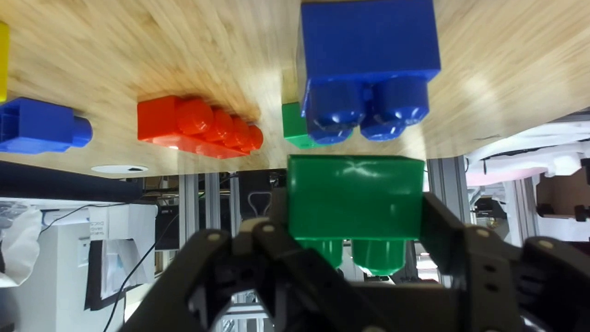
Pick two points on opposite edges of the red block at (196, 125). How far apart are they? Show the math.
Physical span ≈ 12.8 cm
Opposite edges: (137, 113), (263, 140)
Span in pixels = √((263 − 137)² + (140 − 113)²) = 129 px
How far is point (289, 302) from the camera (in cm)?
10.1
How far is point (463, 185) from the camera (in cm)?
77.2
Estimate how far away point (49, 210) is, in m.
1.301
